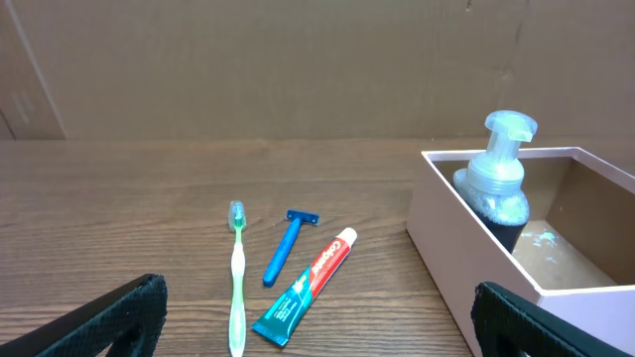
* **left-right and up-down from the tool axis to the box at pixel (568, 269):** 10 inches right and 6 inches down
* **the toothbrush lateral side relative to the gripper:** left
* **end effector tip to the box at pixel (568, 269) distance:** 14 inches
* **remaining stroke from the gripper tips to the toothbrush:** 10 inches
